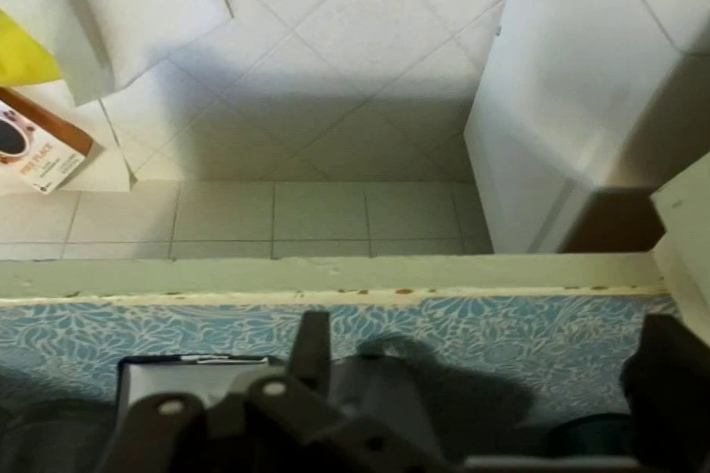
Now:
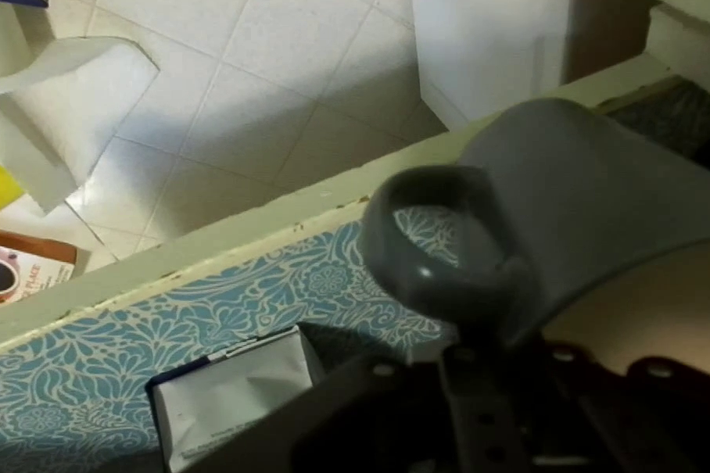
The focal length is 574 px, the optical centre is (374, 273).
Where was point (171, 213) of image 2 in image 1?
[193, 144]
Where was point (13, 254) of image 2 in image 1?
[32, 127]
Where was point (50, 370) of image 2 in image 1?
[42, 328]
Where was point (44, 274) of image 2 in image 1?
[53, 154]
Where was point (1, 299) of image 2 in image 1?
[4, 160]
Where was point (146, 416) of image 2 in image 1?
[109, 379]
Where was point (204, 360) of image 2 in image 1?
[176, 358]
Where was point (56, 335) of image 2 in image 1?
[60, 307]
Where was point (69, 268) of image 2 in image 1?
[80, 158]
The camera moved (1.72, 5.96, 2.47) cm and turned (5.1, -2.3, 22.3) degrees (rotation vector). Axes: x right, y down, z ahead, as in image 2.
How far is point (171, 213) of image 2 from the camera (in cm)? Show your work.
Same point in image 1: (193, 144)
Lens distortion: small
Corrected for the turn = (193, 144) rotated by (-5.1, 2.3, -22.3) degrees = (194, 268)
Shift in y = 268 − 213 = 55 px
Pixels from centre = 268 − 273 = -5 px
Depth = (focal length × move down − pixels from centre × move ahead) / shift = (574 × 5.96 − (-5) × 2.47) / 55 = (3421.04 − (-12.35)) / 55 = 3433.39 / 55 = 62.4 cm
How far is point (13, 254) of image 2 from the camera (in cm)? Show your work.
Same point in image 1: (32, 127)
Lens distortion: small
Corrected for the turn = (32, 127) rotated by (-5.1, 2.3, -22.3) degrees = (46, 313)
Shift in y = 313 − 254 = 59 px
Pixels from centre = 313 − 273 = 40 px
Depth = (focal length × move down − pixels from centre × move ahead) / shift = (574 × 5.96 − 40 × 2.47) / 59 = (3421.04 − 98.8) / 59 = 3322.24 / 59 = 56.3 cm
